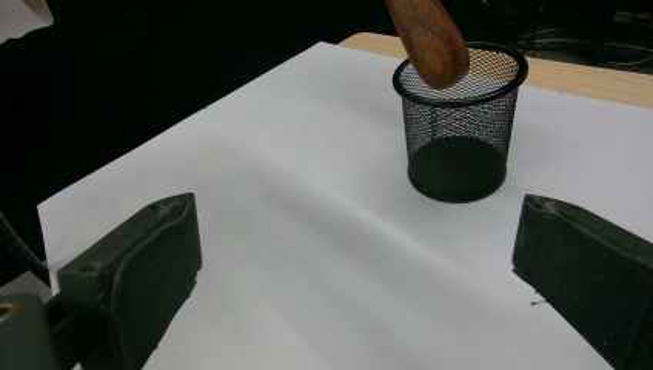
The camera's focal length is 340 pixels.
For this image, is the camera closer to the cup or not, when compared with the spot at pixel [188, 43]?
yes

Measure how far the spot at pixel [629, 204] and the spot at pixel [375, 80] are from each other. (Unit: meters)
0.311 m

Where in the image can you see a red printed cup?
no red printed cup in this image

